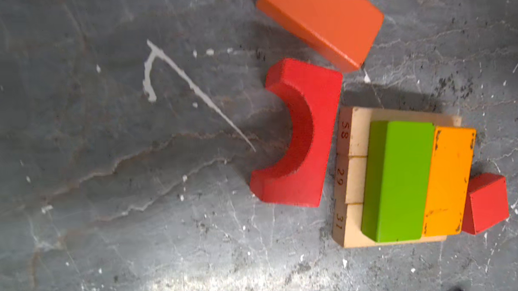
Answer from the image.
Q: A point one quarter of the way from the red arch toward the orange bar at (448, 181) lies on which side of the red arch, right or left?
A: Right.
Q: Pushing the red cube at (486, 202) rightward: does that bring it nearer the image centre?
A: No.
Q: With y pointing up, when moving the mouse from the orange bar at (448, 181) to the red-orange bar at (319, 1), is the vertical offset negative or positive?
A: Positive.
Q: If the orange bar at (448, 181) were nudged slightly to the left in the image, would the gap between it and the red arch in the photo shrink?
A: Yes.
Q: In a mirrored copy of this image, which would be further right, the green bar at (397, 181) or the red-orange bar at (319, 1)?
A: The red-orange bar.
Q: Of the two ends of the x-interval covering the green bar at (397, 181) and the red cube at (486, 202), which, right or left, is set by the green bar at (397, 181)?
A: Left.
